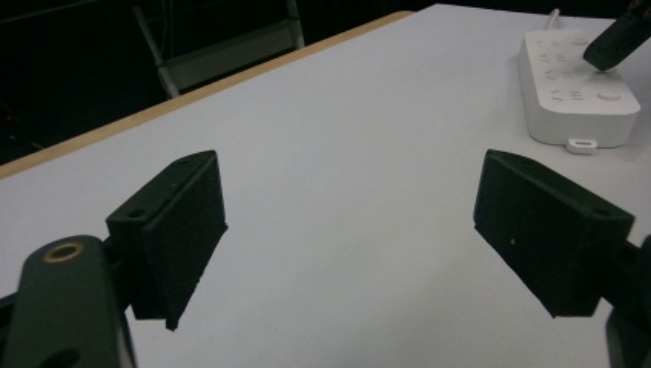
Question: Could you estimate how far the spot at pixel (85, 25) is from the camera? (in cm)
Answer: Estimated at 137.4 cm.

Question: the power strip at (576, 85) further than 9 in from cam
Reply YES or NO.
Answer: YES.

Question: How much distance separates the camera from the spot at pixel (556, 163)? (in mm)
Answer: Roughly 266 mm.

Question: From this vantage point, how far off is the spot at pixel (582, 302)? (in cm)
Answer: Depth: 7.6 cm.

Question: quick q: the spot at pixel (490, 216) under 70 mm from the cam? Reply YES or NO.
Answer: NO.

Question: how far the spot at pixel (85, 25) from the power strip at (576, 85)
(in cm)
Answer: I'd say 173.0 cm.

